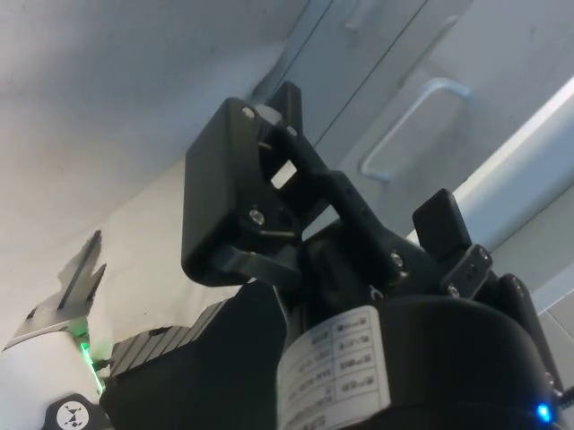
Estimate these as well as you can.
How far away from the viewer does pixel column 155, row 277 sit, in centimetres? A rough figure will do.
81 centimetres
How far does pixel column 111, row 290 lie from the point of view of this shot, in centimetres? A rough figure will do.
75 centimetres
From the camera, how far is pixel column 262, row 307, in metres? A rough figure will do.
1.20 metres
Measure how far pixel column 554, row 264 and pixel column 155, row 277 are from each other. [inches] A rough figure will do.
22 inches
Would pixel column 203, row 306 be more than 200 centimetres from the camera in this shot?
nope
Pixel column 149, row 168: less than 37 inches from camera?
yep
